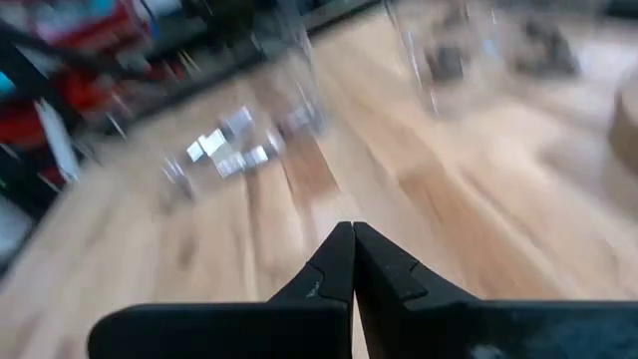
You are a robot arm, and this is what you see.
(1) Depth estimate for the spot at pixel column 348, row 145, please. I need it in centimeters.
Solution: Somewhere near 34.6 cm.
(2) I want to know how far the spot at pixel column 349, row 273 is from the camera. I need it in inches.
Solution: Looks like 2.7 in.
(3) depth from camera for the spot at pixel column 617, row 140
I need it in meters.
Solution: About 0.211 m from the camera.
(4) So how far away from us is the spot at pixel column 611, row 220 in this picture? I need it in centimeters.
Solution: 18.8 cm from the camera.
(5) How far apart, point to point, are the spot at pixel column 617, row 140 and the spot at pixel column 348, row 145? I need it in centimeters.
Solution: That's roughly 21.4 cm.
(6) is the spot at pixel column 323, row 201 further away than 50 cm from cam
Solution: no
